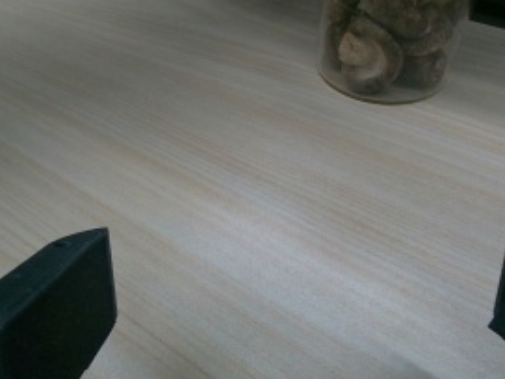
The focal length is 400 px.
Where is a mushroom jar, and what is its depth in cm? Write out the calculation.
Location: (390, 32)
Endpoints: (320, 48), (453, 48)
Apparent size = 453 - 320 = 133 px
Real size ≈ 5.8 cm
Depth = focal length × real size / apparent size = 400 × 5.8 / 133 = 17.4 cm
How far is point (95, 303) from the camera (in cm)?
7.6
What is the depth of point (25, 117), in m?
0.183
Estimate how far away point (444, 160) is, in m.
0.163
